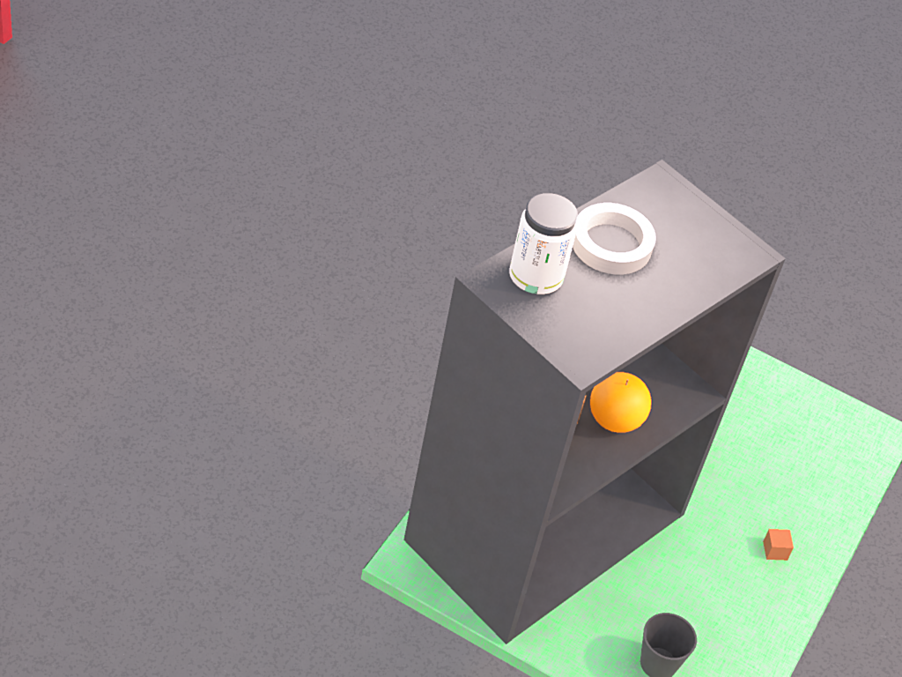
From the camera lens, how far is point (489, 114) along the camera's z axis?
4713 millimetres

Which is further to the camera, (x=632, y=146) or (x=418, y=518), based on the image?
(x=632, y=146)

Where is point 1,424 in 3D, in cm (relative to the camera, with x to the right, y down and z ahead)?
(-97.5, 18.6, 382.5)

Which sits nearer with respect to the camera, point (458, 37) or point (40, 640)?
point (40, 640)

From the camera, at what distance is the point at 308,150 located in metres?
4.527

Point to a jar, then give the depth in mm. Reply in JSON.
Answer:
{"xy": [543, 243], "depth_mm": 2152}

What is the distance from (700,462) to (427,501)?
1.390 ft

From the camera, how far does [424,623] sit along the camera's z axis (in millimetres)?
3634

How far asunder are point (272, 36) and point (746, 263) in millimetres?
2738

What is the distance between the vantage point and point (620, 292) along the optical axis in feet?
7.375

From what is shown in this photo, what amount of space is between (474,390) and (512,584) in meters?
0.320

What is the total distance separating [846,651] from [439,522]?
4.950 feet

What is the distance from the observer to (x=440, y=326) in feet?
13.730

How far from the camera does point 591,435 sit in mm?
2456

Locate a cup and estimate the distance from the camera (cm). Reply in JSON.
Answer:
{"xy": [666, 644], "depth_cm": 257.9}

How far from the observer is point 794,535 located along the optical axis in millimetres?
2761

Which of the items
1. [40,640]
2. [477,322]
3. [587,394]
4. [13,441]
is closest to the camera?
[477,322]

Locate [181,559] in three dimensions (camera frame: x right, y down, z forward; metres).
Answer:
(-0.560, 0.458, 3.658)

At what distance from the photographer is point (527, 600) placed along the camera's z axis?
8.530 ft
